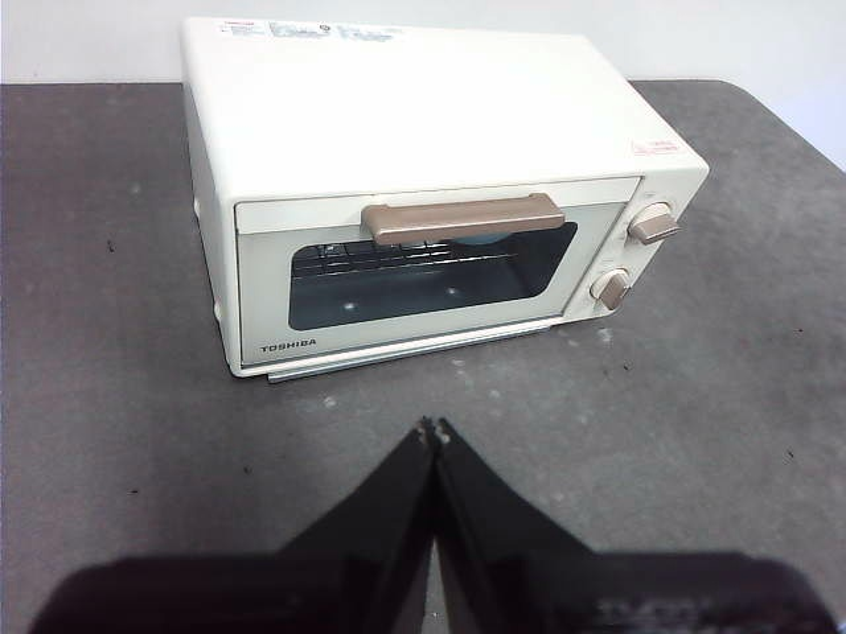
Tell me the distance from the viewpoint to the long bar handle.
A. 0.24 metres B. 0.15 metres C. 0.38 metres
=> C
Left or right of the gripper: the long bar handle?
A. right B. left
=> A
